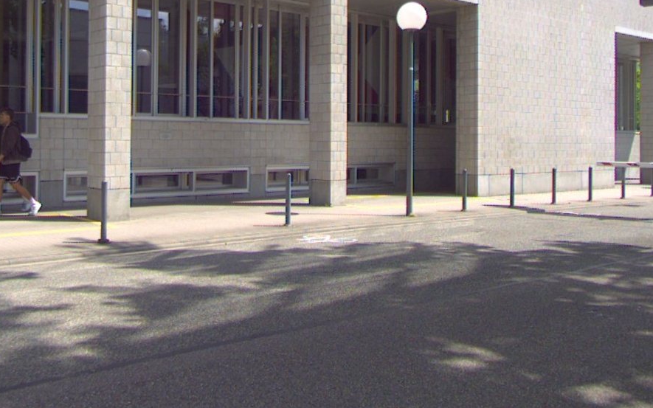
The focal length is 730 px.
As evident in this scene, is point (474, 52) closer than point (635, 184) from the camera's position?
Yes

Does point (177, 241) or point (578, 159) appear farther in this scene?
point (578, 159)

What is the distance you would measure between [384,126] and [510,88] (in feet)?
11.3

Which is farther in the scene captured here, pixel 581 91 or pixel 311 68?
pixel 581 91

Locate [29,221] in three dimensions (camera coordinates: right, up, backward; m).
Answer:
(-4.31, -0.28, -10.10)

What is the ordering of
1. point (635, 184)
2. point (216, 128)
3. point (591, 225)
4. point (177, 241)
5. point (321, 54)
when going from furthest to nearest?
point (635, 184), point (216, 128), point (321, 54), point (591, 225), point (177, 241)

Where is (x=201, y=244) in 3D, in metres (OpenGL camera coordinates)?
(-1.62, -0.51, -9.29)

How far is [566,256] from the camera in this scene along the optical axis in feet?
29.5

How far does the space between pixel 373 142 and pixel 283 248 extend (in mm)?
11831

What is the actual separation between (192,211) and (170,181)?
12.9 ft

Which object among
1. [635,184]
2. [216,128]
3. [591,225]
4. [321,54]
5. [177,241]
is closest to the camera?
[177,241]

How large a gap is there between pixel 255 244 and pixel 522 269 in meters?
3.15

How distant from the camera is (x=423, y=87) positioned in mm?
22907

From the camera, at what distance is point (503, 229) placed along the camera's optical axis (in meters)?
11.5

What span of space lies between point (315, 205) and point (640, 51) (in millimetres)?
18154

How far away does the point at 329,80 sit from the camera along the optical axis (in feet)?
51.0

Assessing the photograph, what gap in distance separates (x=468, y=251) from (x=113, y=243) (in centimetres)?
436

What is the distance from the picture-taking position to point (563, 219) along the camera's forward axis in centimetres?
1325

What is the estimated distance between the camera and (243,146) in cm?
1727

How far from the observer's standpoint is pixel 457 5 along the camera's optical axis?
767 inches

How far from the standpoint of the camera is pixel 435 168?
22.9 meters

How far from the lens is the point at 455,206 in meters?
15.0

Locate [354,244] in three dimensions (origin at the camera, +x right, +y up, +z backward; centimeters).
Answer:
(32, -49, -955)
